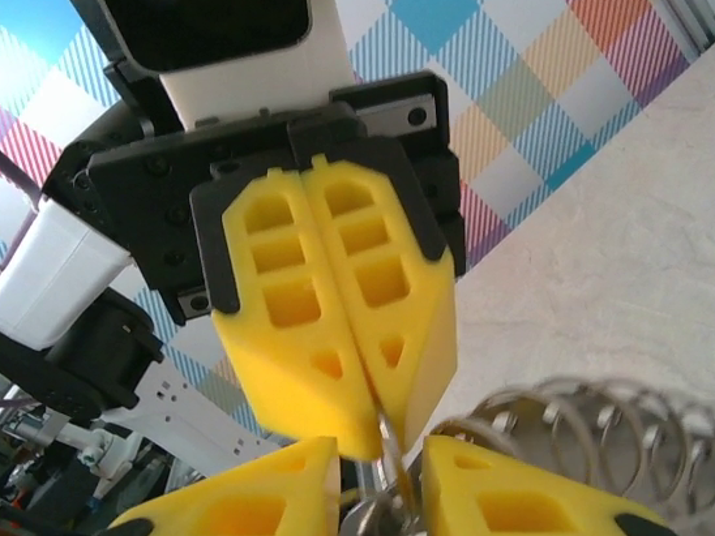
Estimate the true distance between the point at x=218, y=286 and the point at x=67, y=472. In mm, please. Use a full sentence.
Measured point to point, the point at x=218, y=286 and the point at x=67, y=472 are 3902 millimetres apart.
I want the one farther from the camera, the point at x=256, y=337 or the point at x=67, y=472. Use a full sentence.
Between the point at x=256, y=337 and the point at x=67, y=472, the more distant from the lens is the point at x=67, y=472.
Find the distance between the point at x=46, y=363 and the point at x=256, y=337. In mm, please. Use a full sentence.
From the point at x=46, y=363 to the point at x=256, y=337 it is 379 millimetres.
How far off is the point at x=639, y=330 from whoever took this picture? In mm, please. Use a full sentence.
The distance between the lens and the point at x=639, y=330 is 484 millimetres.
Straight-line distance, the point at x=223, y=363 to the point at x=639, y=330? In mm, please. Use a full sentence.
The Euclidean distance from the point at x=223, y=363 to the point at x=639, y=330 measures 638 millimetres.
Who's farther from the camera here, the point at x=218, y=286 or the point at x=223, y=363? Use a full sentence.
In this photo, of the point at x=218, y=286 and the point at x=223, y=363, the more distant one is the point at x=223, y=363.
Say the depth of the point at x=46, y=363. In mm, please. Use a full sentence.
Looking through the camera, the point at x=46, y=363 is about 400 millimetres away.
distance from camera to the point at x=121, y=494? In mm, please. Use a full sentence.
By my estimate, the point at x=121, y=494 is 1456 millimetres from the camera.
